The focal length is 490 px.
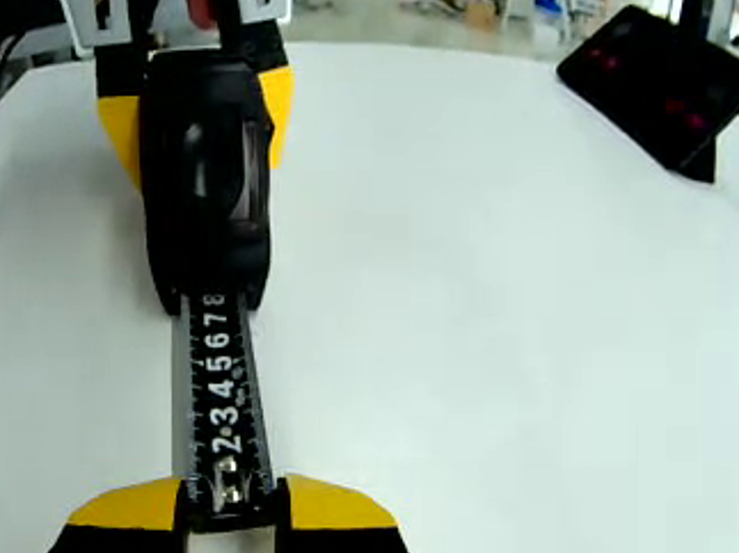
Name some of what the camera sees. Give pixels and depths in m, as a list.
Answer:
- blade (223, 398): 0.130 m

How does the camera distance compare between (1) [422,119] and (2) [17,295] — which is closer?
(2) [17,295]

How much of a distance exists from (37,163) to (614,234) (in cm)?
37.1

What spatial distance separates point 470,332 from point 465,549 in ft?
0.300

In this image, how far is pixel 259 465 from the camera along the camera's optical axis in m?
0.116

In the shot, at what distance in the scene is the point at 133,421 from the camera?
143 mm

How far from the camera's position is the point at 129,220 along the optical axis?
8.71 inches

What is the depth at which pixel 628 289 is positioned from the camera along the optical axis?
0.239m

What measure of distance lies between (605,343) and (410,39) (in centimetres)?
330.4

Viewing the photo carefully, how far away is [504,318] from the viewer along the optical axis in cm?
21.0

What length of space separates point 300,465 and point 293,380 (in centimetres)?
3.4

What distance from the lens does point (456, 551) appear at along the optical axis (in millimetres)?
131

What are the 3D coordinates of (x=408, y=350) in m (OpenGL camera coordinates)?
(0.016, -0.029, -0.189)

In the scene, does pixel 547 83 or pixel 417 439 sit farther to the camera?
pixel 547 83

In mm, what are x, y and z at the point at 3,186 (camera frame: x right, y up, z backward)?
(-218, 53, -228)

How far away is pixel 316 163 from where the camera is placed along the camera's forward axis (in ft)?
0.942

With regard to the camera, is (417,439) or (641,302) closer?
(417,439)

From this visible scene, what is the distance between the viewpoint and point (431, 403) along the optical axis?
0.172 metres
